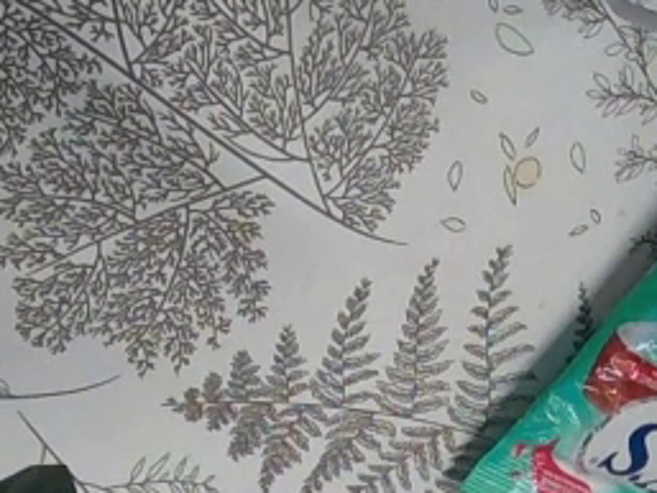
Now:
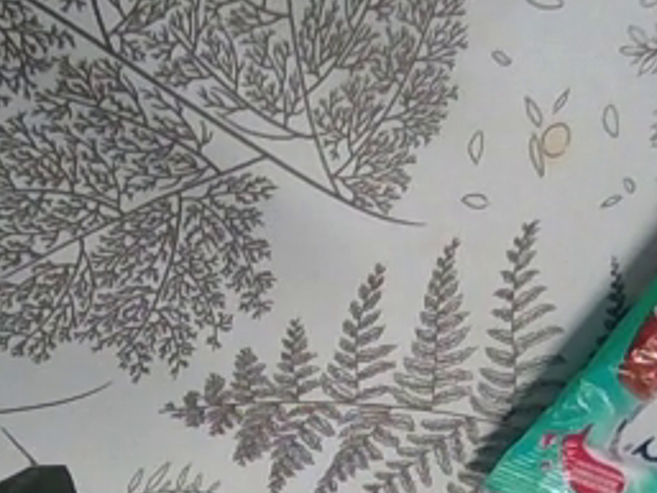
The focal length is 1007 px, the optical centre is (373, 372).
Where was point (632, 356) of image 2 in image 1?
[597, 372]
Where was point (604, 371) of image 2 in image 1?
[571, 386]
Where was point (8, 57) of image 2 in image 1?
[44, 79]
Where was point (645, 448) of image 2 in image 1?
[610, 462]
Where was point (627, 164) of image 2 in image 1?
[593, 197]
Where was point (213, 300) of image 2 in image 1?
[214, 304]
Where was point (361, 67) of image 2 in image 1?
[352, 100]
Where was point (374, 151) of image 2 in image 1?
[362, 176]
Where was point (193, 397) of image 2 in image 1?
[192, 393]
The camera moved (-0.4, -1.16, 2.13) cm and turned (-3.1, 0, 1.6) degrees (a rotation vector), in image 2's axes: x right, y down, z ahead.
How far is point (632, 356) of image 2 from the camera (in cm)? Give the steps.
Same point in image 1: (597, 372)
Lens distortion: small
Corrected for the turn = (597, 372) rotated by (3.1, 0, -1.6) degrees = (597, 311)
Parallax in y = 311 - 356 = -45 px
Pixels from centre = 311 - 372 = -61 px
Depth = (focal length × move down - pixels from centre × move ahead) / parallax = (1007 × (-1.16) - (-61) × 2.13) / (-45) = (-1168.12 - (-129.93)) / (-45) = -1038.19 / (-45) = 23.1 cm
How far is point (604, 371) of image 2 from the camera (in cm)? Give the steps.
Same point in image 1: (571, 386)
Lens distortion: small
Corrected for the turn = (571, 386) rotated by (3.1, 0, -1.6) degrees = (571, 326)
Parallax in y = 326 - 371 = -45 px
Pixels from centre = 326 - 372 = -46 px
Depth = (focal length × move down - pixels from centre × move ahead) / parallax = (1007 × (-1.16) - (-46) × 2.13) / (-45) = (-1168.12 - (-97.98)) / (-45) = -1070.14 / (-45) = 23.8 cm
